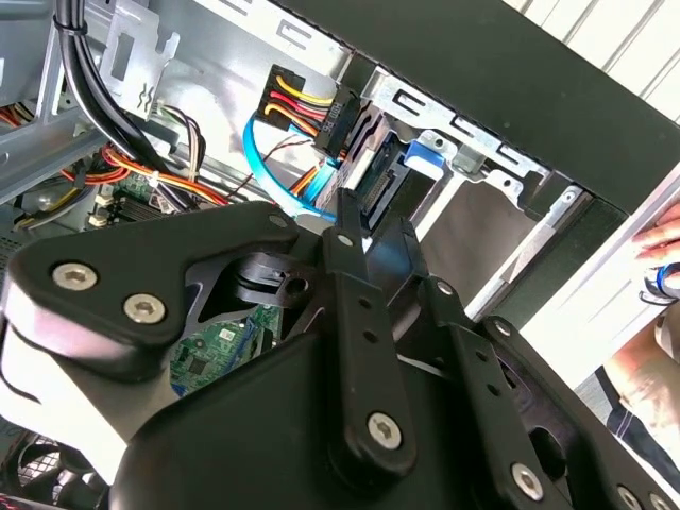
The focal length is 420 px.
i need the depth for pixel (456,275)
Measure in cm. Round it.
27
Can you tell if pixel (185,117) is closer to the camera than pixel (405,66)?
nope
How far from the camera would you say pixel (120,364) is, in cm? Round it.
7
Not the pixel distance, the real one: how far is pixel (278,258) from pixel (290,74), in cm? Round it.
10
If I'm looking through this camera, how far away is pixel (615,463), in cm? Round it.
8
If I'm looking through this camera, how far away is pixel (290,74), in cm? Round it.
18
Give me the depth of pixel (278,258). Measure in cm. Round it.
11
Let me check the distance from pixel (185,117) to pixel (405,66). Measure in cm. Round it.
18
